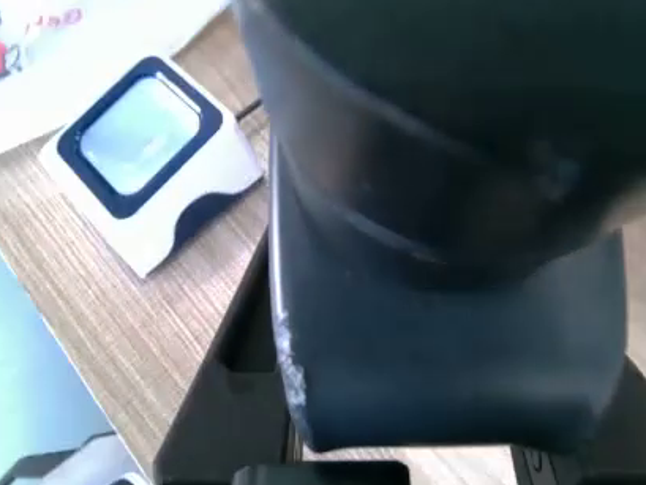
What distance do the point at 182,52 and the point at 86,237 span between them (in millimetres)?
172

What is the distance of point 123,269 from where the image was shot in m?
0.348

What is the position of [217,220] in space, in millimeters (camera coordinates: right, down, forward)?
(-72, -16, 353)

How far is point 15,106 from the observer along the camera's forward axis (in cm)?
37.1

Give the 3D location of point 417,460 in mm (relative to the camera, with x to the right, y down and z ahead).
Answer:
(51, 117, 274)

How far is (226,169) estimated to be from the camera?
31.9 cm

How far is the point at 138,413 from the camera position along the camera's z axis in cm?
30.8

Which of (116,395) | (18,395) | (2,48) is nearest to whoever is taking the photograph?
(116,395)

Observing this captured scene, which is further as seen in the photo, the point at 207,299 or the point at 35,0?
the point at 35,0

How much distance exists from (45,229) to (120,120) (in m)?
0.110

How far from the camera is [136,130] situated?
1.051ft

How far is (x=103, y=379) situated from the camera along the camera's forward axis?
12.60 inches

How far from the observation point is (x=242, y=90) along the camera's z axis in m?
0.400

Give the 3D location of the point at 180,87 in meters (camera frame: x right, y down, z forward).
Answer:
(-0.089, -0.097, 0.322)

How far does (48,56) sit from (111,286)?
0.237 meters

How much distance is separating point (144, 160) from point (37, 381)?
3.250ft

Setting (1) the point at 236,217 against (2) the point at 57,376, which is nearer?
(1) the point at 236,217

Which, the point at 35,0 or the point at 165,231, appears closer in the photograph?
the point at 165,231

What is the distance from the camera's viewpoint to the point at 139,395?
312mm

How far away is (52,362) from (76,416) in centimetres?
13.7

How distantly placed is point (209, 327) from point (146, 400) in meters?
0.056

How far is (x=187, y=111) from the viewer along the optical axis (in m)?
0.315

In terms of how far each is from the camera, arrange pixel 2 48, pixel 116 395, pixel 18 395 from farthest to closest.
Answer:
pixel 18 395
pixel 2 48
pixel 116 395
